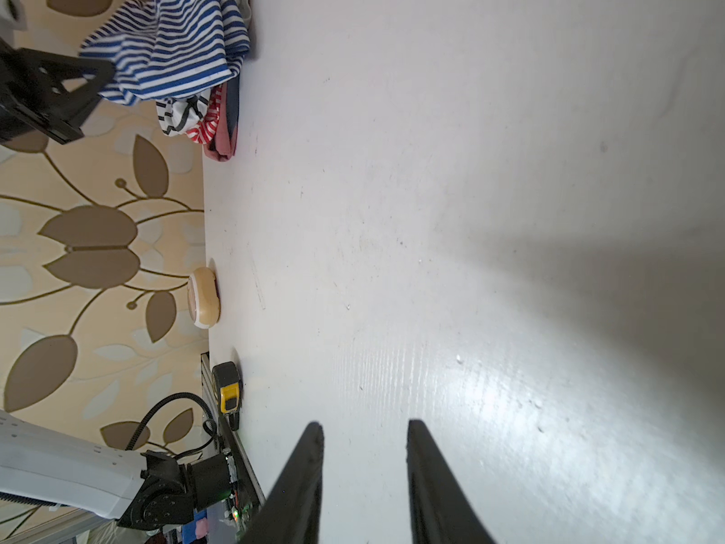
1. How far ahead of the fingertips is the cloth at column 176, row 46, measured along the gripper's pointing direction?
Options: 207 millimeters | 337 millimeters
337 millimeters
2. Q: in the gripper's frame, how should the end effector translate to align with the cloth at column 176, row 46?
Options: right: 202 millimeters, down: 142 millimeters | left: 202 millimeters, down: 142 millimeters | right: 202 millimeters, up: 142 millimeters | left: 202 millimeters, up: 142 millimeters
left: 202 millimeters, up: 142 millimeters
